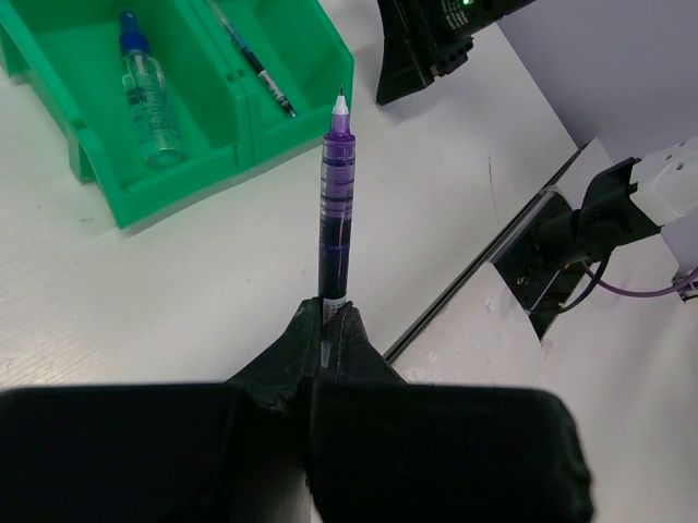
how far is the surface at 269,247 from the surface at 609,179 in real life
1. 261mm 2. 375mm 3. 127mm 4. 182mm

2

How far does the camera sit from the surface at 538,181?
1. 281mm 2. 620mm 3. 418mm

2

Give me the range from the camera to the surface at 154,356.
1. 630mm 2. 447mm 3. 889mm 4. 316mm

4

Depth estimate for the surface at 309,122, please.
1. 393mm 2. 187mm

1

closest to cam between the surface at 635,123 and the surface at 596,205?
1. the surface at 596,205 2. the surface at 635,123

1

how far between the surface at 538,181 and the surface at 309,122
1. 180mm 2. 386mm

2

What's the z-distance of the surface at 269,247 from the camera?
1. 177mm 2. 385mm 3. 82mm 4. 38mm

2

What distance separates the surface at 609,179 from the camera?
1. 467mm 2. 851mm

1

